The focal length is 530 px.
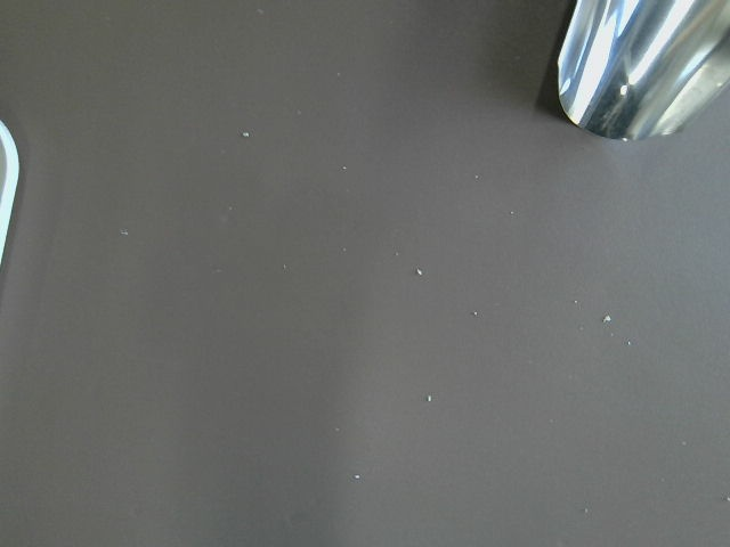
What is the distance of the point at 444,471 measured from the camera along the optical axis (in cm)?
29.1

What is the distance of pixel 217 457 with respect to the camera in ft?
0.97

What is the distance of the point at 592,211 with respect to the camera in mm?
277

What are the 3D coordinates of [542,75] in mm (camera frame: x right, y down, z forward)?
(91, -102, 273)

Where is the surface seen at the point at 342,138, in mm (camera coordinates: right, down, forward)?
(-13, -71, 280)

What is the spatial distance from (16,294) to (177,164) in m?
0.12

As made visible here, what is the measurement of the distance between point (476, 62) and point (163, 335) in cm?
22.4

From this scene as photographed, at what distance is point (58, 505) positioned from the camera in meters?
0.30

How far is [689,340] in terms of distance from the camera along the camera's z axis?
11.00 inches

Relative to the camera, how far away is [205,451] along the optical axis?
29.7 centimetres

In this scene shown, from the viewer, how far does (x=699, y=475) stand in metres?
0.28

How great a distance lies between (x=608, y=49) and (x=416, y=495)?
251mm

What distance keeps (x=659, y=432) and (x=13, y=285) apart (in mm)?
365

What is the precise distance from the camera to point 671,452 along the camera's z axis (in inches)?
11.19

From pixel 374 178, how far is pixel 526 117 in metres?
0.09

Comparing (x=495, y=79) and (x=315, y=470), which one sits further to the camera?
(x=315, y=470)

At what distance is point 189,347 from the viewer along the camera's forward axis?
293mm

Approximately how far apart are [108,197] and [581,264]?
0.844ft

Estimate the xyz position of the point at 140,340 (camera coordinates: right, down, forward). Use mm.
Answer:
(-126, 38, 294)
